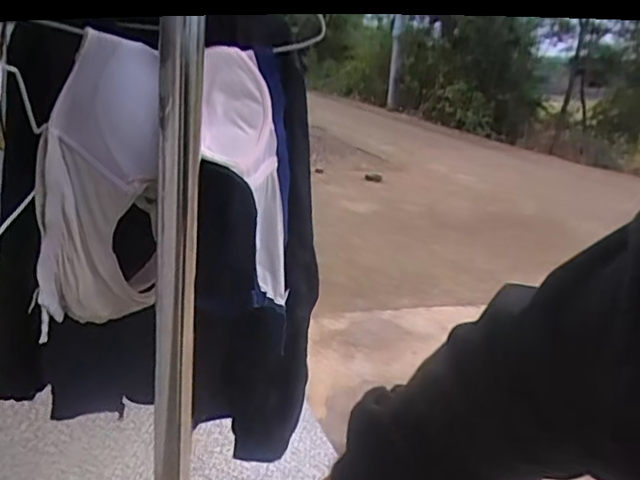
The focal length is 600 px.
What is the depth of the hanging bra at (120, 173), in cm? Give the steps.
Opposite edges: (95, 29), (95, 324)
Actual size ≈ 35.6 cm
Size in pixels = 324 - 29 = 295 px
Depth = focal length × actual size / size in pixels = 600 × 35.6 / 295 = 72.4 cm
